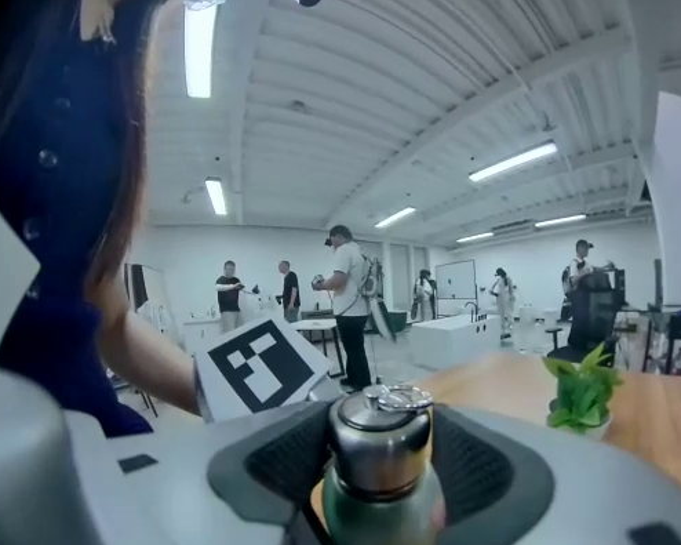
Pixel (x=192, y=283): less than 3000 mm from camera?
No.
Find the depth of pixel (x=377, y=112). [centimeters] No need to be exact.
I'd say 185 cm.
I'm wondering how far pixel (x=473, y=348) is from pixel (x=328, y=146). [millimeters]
I'd say 3230 mm.
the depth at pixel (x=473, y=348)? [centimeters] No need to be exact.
That's 233 cm.
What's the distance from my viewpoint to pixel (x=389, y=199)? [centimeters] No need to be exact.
The depth is 381 cm.
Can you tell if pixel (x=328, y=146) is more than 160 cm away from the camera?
Yes.
